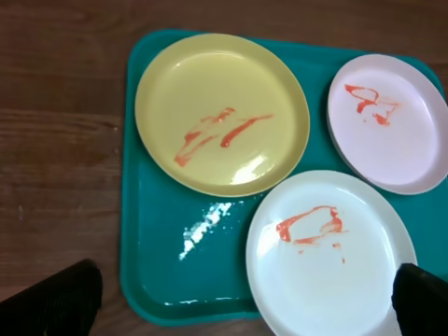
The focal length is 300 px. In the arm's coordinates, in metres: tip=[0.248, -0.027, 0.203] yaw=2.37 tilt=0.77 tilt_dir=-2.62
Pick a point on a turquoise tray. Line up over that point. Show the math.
Turquoise tray: pixel (148, 261)
Spot straight below the gripper: (189, 260)
Offset right in the picture: about -0.038 m
Offset up in the picture: about -0.002 m
Picture right, in the arm's axes = (cos(yaw), sin(yaw)) = (cos(2.37), sin(2.37)) = (-0.717, 0.697)
Picture up, in the arm's axes = (-sin(yaw), cos(yaw)) = (-0.697, -0.717)
Move = offset right * picture right + offset up * picture up = -0.038 * (-0.717, 0.697) + (-0.002) * (-0.697, -0.717) = (0.029, -0.025) m
Goal = tip + move = (0.248, -0.027) + (0.029, -0.025) = (0.277, -0.052) m
Distance to move = sqrt(0.029^2 + (-0.025)^2) = 0.038 m
Already lined up (within 0.02 m)? 0.038 >= 0.02, so no
